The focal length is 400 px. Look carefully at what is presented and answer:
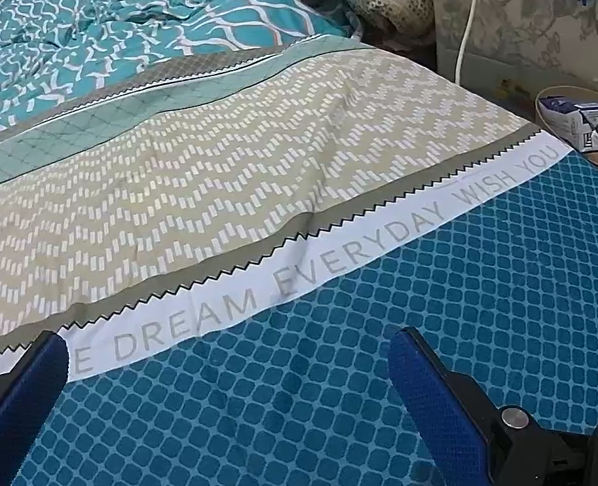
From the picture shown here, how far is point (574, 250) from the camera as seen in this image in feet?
0.847

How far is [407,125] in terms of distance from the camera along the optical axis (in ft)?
1.291

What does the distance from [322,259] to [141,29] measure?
1.005m

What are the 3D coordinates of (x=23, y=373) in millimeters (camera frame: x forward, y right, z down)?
(77, -65, 33)

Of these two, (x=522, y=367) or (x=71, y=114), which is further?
(x=71, y=114)

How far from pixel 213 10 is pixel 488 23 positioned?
603 millimetres

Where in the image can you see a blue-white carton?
[576,122]

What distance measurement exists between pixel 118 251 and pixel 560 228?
356mm

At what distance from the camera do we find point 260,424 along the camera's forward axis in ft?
0.643

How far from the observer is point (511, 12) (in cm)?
48.0

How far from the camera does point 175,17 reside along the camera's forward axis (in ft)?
3.078

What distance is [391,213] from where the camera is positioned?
30.3 centimetres

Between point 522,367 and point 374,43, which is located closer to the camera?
point 522,367

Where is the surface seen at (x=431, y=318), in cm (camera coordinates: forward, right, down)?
(23.5, 8.2, 4.6)

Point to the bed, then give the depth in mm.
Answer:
(373, 376), 213 mm

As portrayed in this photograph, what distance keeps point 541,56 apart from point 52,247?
68.8cm

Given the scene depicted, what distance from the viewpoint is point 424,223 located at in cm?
29.3

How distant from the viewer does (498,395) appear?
0.643 feet
